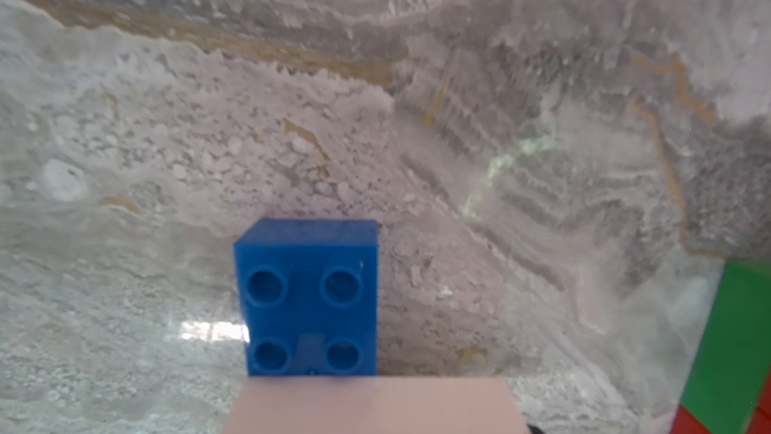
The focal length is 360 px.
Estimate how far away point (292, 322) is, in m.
0.083
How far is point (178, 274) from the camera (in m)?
0.100
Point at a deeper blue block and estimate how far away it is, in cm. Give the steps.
Location: (306, 263)
Opposite edges: (240, 297), (377, 297)
Apparent size = 377 - 240 = 137 px
Real size ≈ 3.1 cm
Depth = focal length * real size / apparent size = 360 * 3.1 / 137 = 8.1 cm
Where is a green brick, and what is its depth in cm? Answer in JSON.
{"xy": [761, 290], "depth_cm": 9.5}
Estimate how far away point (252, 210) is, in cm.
9.5
